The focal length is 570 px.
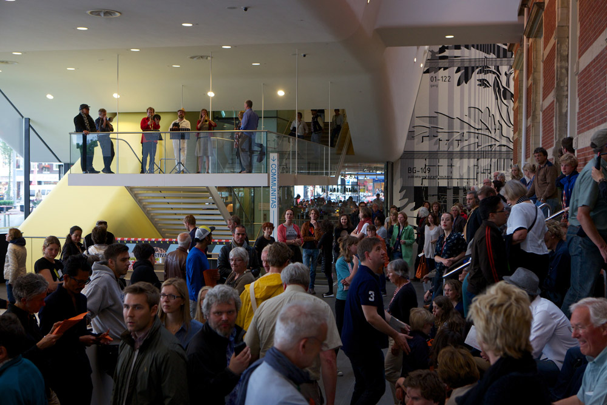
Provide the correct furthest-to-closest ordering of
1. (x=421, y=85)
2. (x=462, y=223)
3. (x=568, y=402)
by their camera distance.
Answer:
1. (x=421, y=85)
2. (x=462, y=223)
3. (x=568, y=402)

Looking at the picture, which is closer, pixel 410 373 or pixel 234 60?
pixel 410 373

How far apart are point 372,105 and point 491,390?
17.3 meters

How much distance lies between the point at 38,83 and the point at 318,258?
441 inches

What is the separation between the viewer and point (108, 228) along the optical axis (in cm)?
1855

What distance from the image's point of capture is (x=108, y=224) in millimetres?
18328

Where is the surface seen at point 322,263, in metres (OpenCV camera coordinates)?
(0.42, 1.34, 12.51)

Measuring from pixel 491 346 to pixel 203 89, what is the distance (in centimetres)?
1779

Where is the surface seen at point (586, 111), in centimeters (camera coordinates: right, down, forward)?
(465, -150, 931)

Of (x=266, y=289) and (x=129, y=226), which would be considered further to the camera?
(x=129, y=226)

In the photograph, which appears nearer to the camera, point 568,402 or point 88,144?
point 568,402

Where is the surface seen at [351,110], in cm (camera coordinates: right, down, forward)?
(166, -320, 1978)

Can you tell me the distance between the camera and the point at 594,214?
5.45 meters

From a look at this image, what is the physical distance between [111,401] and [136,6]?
340 inches

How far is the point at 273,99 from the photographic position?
20422mm

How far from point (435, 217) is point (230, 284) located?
7.54 meters

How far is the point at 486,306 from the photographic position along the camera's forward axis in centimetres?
245

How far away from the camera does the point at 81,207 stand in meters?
19.2

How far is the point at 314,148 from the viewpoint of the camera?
1858cm

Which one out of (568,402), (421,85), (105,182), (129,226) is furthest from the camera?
(421,85)

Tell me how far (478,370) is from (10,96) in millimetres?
19976

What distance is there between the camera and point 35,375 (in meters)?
3.21

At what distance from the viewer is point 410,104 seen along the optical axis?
83.5 feet
